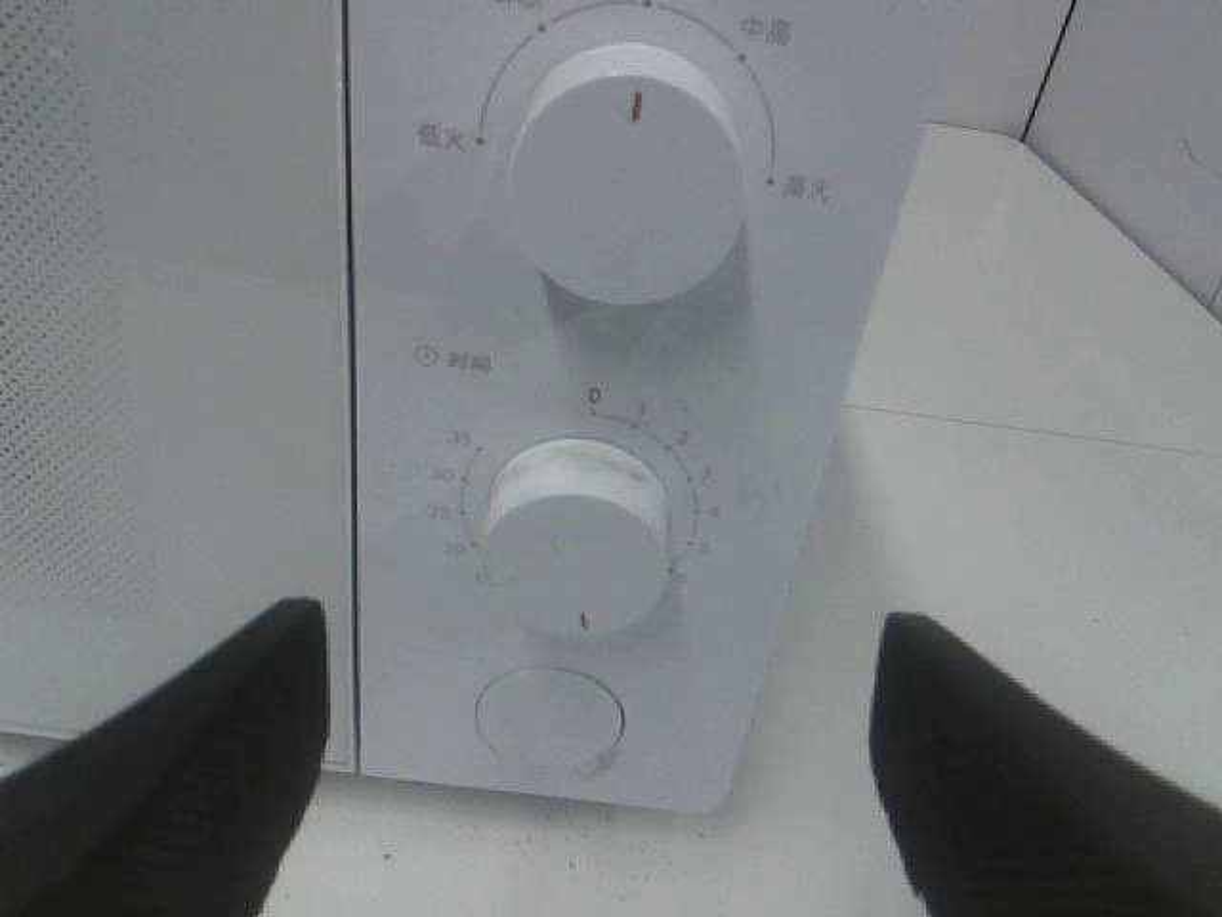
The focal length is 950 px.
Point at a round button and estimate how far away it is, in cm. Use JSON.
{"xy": [550, 719], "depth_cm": 22.4}
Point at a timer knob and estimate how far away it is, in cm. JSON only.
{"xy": [573, 535], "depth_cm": 17.6}
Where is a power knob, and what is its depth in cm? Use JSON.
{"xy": [627, 176], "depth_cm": 14.1}
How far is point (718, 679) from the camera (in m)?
0.217
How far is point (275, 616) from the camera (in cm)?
10.8
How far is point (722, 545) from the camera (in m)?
0.197
